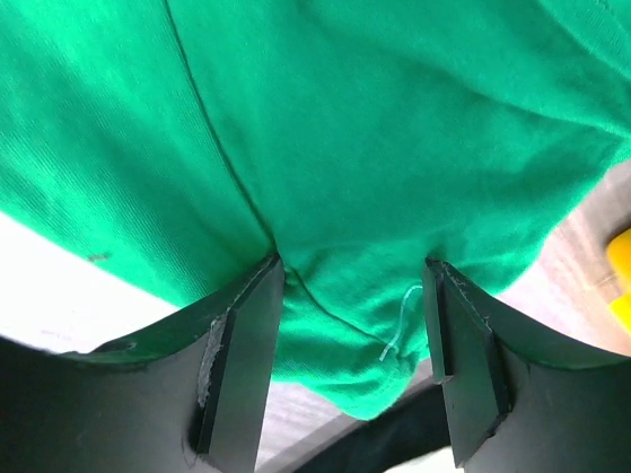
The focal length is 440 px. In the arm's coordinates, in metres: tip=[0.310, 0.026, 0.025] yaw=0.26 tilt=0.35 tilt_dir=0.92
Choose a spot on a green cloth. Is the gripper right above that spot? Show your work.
Green cloth: pixel (359, 110)
Going straight down, the gripper lands at: (353, 265)
Offset right in the image: about 0.004 m
Offset up in the image: about 0.053 m
Image right, in the arm's axes = (cos(yaw), sin(yaw)) = (cos(0.26), sin(0.26)) = (0.966, 0.257)
Image up, in the arm's axes = (-sin(yaw), cos(yaw)) = (-0.257, 0.966)
Move = offset right * image right + offset up * image up = 0.004 * (0.966, 0.257) + 0.053 * (-0.257, 0.966) = (-0.010, 0.052) m
New position = tip + move = (0.310, 0.026) + (-0.010, 0.052) = (0.300, 0.078) m
Distance to move = sqrt((-0.010)^2 + 0.052^2) = 0.053 m
Lined up (within 0.02 m)? 0.053 >= 0.02, so no
